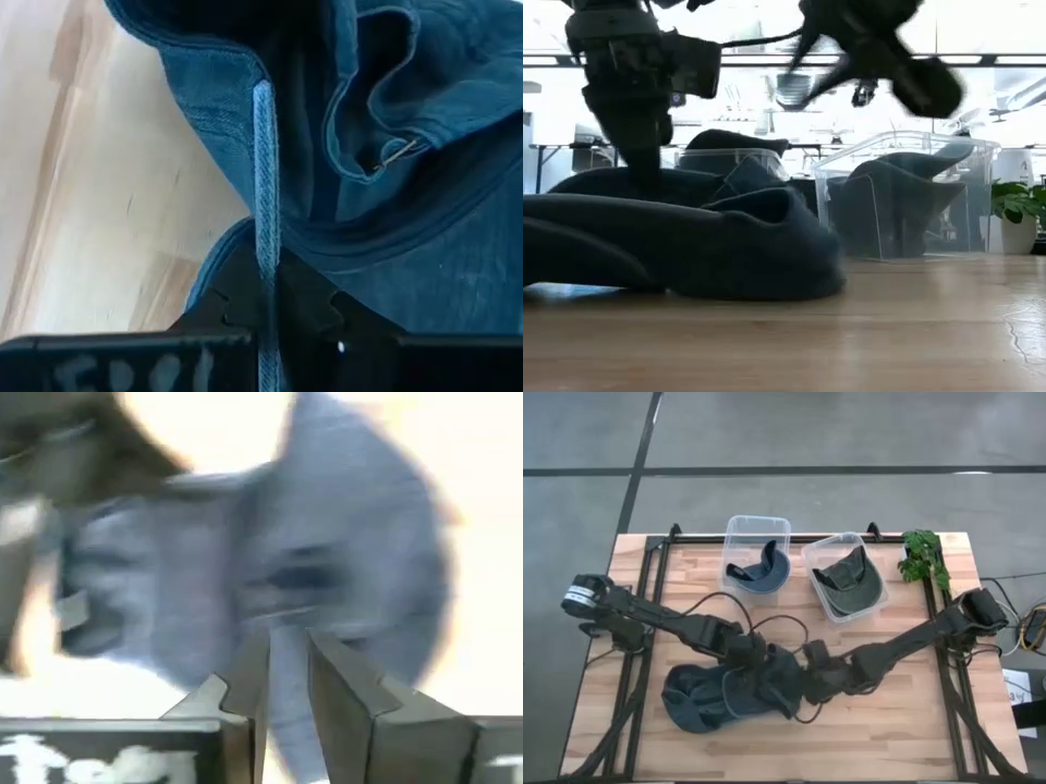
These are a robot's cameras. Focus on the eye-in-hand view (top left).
**Question:** Tell me if the spot at 248,78 is farther away than the spot at 79,304.
**Answer:** No

**Question:** Tell me if the spot at 270,127 is farther away than the spot at 404,68.
**Answer:** No

**Question:** How distant is the hat at 407,163 from the spot at 79,304? Roughly is fine. Answer in a sentence.
**Answer:** They're about 166 millimeters apart.

**Question:** Work out how far the hat at 407,163 is from the camera's viewpoint. Roughly is fine. Answer in a sentence.
**Answer:** That's 164 millimeters.

**Question:** what is distance of the spot at 169,284 to the camera
Roughly is fine. Answer in a sentence.
**Answer:** The depth is 170 millimeters.

